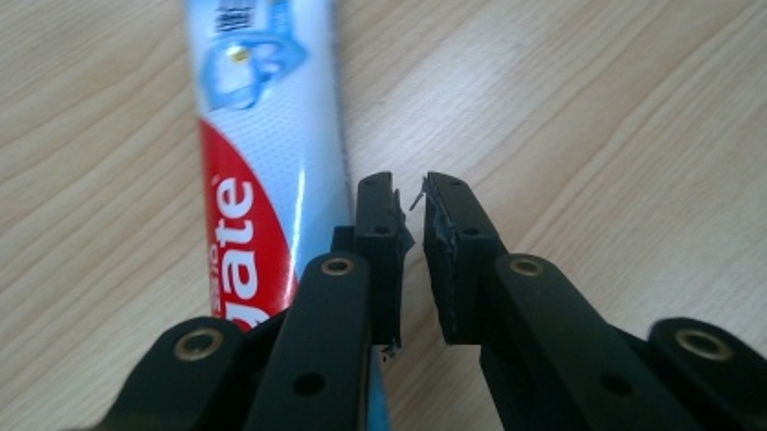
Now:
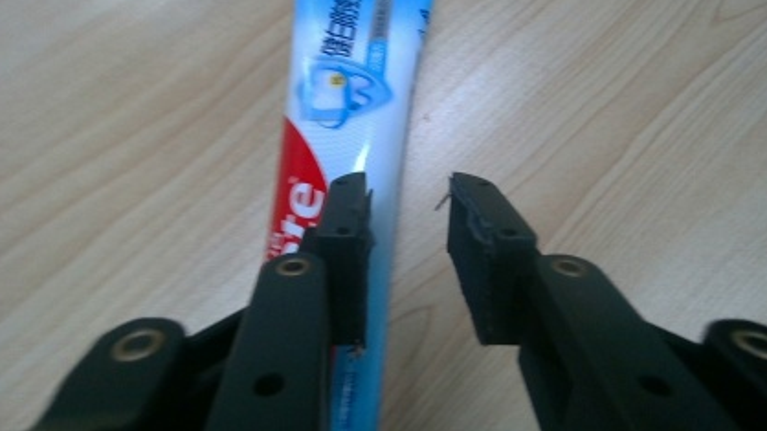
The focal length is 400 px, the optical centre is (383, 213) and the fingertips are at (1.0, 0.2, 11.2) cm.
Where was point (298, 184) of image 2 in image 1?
[222, 181]
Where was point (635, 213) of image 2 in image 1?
[623, 208]
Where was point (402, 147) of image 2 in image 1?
[340, 125]
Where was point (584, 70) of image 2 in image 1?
[563, 45]
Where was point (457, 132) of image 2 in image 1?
[417, 117]
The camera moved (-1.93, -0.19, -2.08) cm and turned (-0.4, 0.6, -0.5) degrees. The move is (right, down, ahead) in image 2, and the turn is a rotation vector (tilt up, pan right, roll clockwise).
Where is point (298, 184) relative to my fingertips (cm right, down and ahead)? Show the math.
In image 1: (222, 181)
Lens distortion: small
Without the rotation = (222, 181) rotated by (0.4, -0.6, 0.5) degrees = (217, 177)
Parallax in x = 217 - 298 = -81 px
Pixels from centre = 217 - 383 = -166 px
Depth = (focal length * move right - pixels from centre * move ahead) / parallax = (400 * (-1.93) - (-166) * (-2.08)) / (-81) = (-772 - 345.28) / (-81) = -1117.28 / (-81) = 13.8 cm
Right of the camera = (x - centre x) * depth / focal length = (298 - 383) * 13.8 / 400 = -2.9 cm
Down from the camera = (y - centre y) * depth / focal length = (184 - 213) * 13.8 / 400 = -1.0 cm
From the fingertips = (right, down, depth) - fingertips = (-2.9, -1.0, 13.8) - (1.0, 0.2, 11.2) = (-3.9, -1.2, 2.6) cm
Would the fingertips close on that exact spot? no
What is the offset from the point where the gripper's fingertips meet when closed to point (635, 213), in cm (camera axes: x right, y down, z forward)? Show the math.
In image 1: (623, 208)
Lens distortion: small
Without the rotation = (623, 208) rotated by (0.4, -0.6, 0.5) degrees = (617, 207)
Parallax in x = 617 - 635 = -18 px
Pixels from centre = 617 - 383 = 234 px
Depth = (focal length * move right - pixels from centre * move ahead) / parallax = (400 * (-1.93) - 234 * (-2.08)) / (-18) = (-772 - (-486.72)) / (-18) = -285.28 / (-18) = 15.8 cm
Right of the camera = (x - centre x) * depth / focal length = (635 - 383) * 15.8 / 400 = 10.0 cm
Down from the camera = (y - centre y) * depth / focal length = (213 - 213) * 15.8 / 400 = 0.0 cm
From the fingertips = (right, down, depth) - fingertips = (10.0, 0.0, 15.8) - (1.0, 0.2, 11.2) = (9.0, -0.2, 4.6) cm
Would the fingertips close on that exact spot? no
